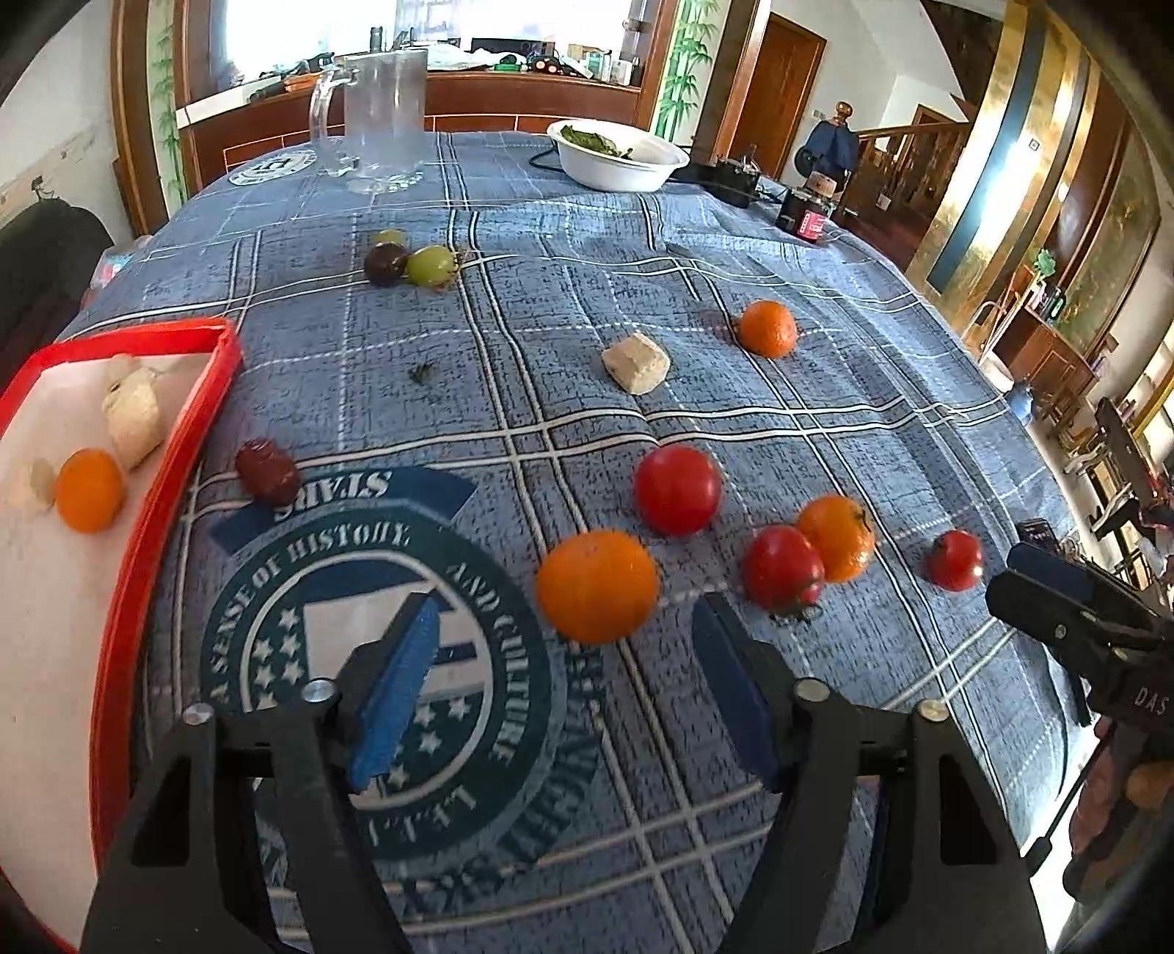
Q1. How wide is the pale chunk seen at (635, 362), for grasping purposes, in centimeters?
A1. Approximately 2.7 centimeters.

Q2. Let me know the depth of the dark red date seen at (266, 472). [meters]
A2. Approximately 0.139 meters.

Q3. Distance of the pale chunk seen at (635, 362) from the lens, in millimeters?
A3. Approximately 198 millimeters.

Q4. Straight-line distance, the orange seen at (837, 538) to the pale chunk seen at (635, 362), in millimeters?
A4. Approximately 115 millimeters.

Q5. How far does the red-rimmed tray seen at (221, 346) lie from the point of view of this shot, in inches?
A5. Approximately 6.0 inches.

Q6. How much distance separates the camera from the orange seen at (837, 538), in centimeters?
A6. Approximately 14.5 centimeters.

